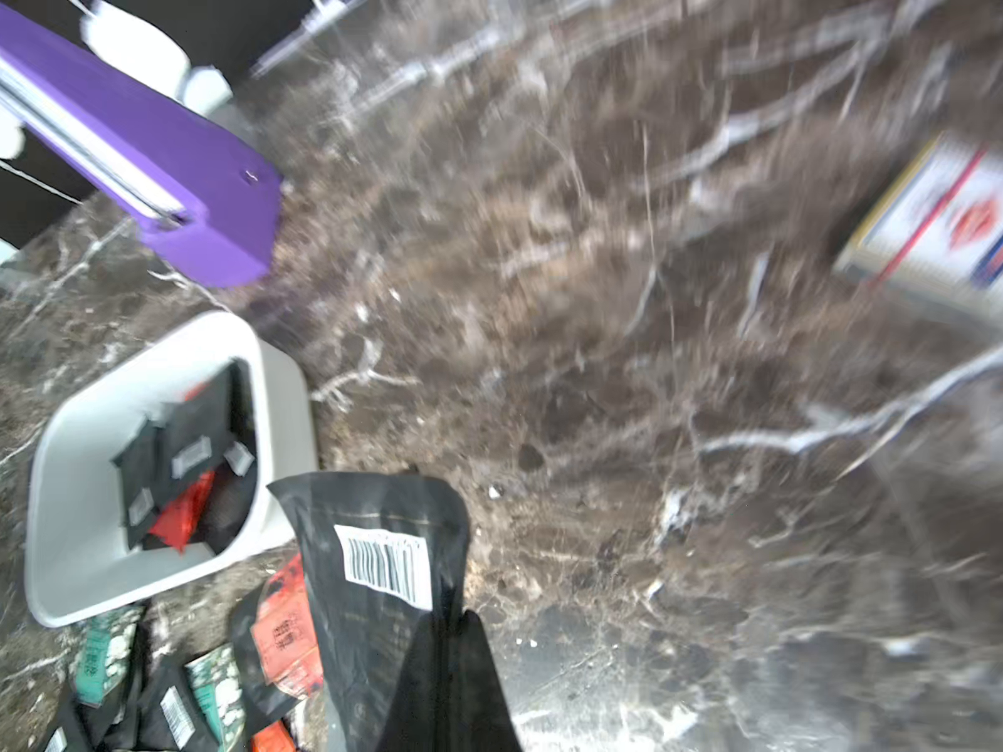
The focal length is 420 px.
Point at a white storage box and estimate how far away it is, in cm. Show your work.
Location: (86, 575)
Edges: (28, 517), (308, 402)
Span in pixels = sqrt((308 - 28)^2 + (517 - 402)^2) = 303 px
Physical span ≈ 24.5 cm
Depth = focal length * physical span / span in pixels = 420 * 24.5 / 303 = 34.0 cm
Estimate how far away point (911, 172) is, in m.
0.199
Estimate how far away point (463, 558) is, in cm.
9.4
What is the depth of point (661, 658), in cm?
20.8
